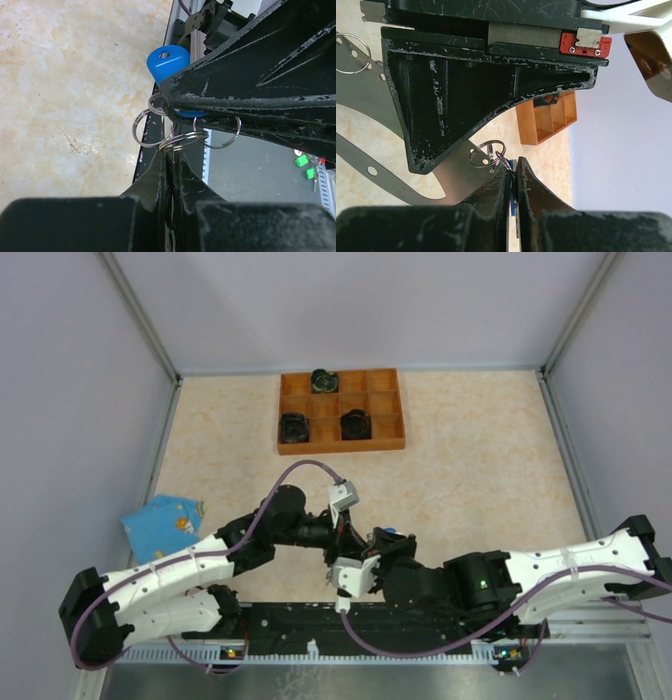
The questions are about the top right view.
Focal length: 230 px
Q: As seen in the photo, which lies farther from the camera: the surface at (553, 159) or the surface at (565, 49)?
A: the surface at (553, 159)
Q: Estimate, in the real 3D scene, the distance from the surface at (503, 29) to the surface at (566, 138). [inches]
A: 29.1 in
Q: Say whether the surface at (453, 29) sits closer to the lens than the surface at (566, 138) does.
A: yes
